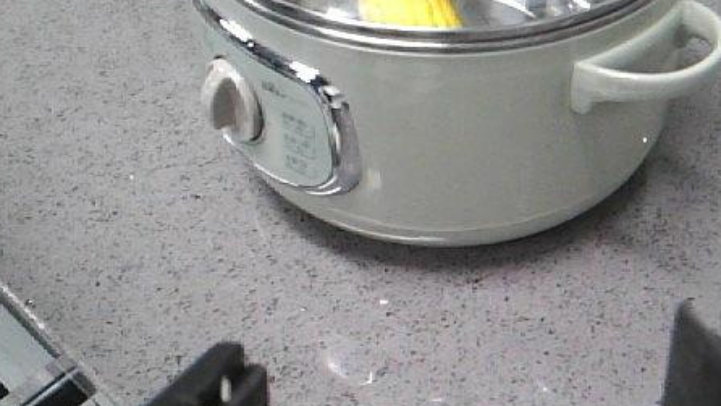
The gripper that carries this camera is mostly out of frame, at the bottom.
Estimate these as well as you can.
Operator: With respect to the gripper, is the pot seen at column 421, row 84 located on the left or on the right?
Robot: left
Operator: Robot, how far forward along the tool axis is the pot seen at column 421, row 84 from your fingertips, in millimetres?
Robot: 206mm
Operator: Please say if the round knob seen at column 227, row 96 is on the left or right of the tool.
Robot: left
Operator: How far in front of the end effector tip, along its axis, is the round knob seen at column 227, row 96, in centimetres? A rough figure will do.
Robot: 24cm
